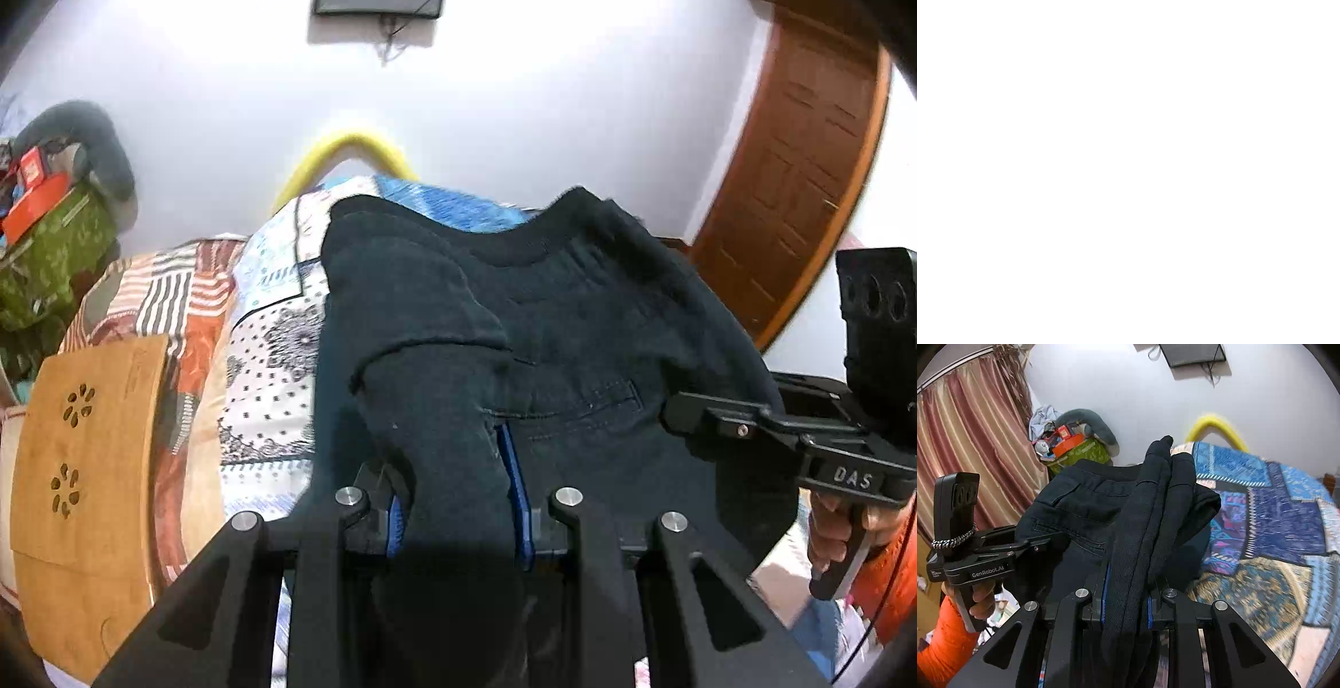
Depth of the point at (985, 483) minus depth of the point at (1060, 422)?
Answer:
-0.237 m.
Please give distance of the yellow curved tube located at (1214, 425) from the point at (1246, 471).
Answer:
0.819 m.
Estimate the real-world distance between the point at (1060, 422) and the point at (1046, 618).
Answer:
1.647 m.
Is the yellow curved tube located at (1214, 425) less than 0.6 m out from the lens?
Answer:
No.
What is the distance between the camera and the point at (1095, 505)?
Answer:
0.178 m.
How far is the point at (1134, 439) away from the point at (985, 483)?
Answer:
1.409 m.
